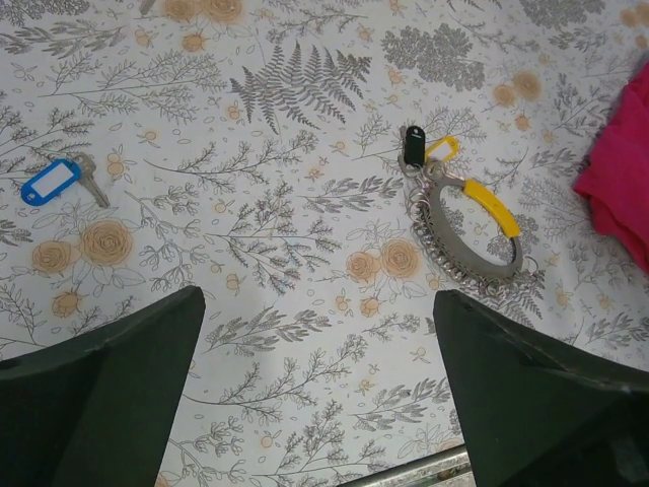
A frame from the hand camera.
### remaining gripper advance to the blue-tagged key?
Estimated 17.3 cm.

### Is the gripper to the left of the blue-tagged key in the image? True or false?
false

